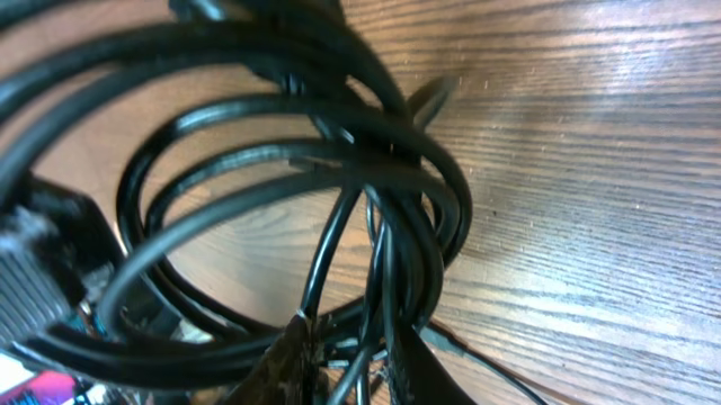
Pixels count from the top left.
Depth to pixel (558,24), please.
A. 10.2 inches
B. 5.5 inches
B
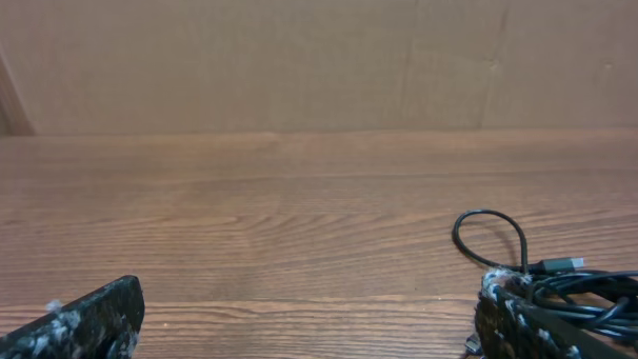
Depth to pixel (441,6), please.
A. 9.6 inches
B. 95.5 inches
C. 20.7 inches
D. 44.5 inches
C
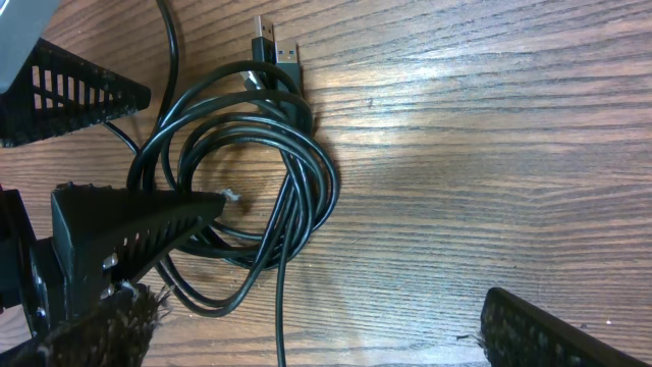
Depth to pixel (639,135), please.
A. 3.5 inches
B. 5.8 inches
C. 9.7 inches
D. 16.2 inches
B
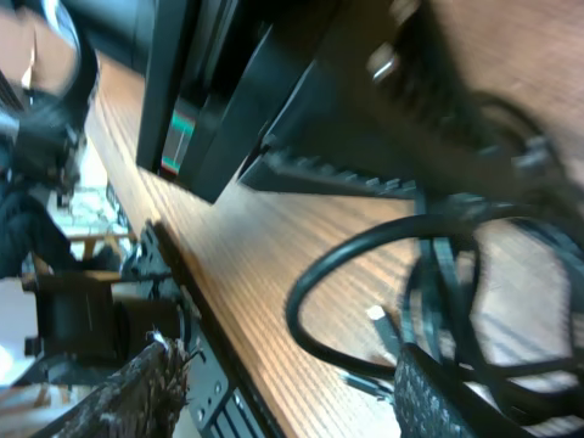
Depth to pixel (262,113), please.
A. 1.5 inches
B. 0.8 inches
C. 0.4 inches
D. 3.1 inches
D
